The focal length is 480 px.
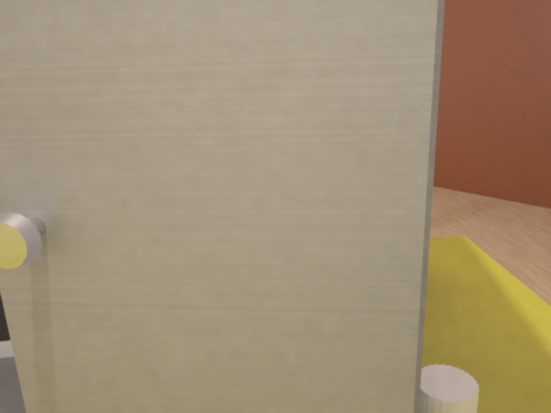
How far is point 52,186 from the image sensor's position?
0.247 metres

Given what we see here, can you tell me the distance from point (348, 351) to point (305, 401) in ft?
0.133

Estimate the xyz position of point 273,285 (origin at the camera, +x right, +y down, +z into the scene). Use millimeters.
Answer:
(-1, 41, 250)

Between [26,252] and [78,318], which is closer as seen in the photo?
[26,252]

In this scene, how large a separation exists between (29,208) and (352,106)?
0.174 metres

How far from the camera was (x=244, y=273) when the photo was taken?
0.250 m

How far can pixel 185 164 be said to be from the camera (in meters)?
0.236

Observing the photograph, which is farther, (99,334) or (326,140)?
(99,334)

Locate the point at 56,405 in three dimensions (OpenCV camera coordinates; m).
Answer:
(-0.131, 0.119, 0.288)

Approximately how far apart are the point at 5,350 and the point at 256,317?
25.5 centimetres

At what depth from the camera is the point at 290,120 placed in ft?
0.738

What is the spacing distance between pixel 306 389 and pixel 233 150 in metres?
0.138

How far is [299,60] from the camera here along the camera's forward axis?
0.217 metres

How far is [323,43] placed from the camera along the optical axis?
214 mm

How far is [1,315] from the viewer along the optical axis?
382 millimetres

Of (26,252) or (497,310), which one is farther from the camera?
(497,310)

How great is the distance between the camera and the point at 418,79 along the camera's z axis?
21.4cm
